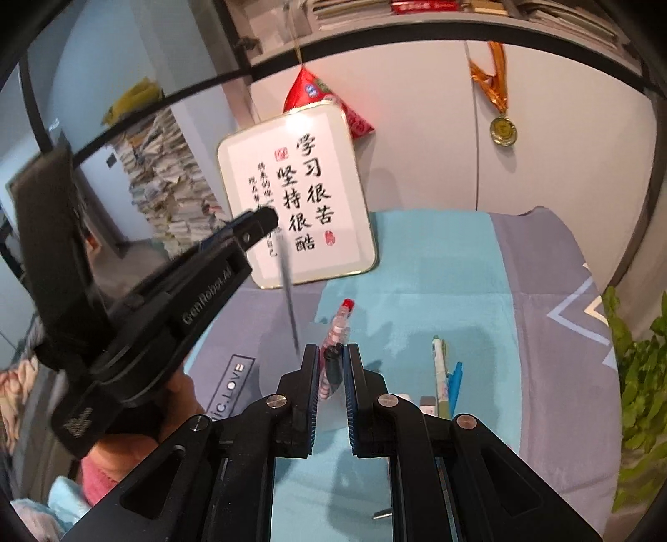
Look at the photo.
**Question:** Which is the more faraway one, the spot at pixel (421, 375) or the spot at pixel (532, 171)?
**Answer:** the spot at pixel (532, 171)

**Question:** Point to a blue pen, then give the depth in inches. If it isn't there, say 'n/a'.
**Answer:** (455, 382), 8.7 in

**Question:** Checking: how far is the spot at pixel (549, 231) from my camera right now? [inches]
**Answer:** approximately 12.2 in

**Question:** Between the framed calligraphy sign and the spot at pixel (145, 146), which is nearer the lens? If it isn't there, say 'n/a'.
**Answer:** the framed calligraphy sign

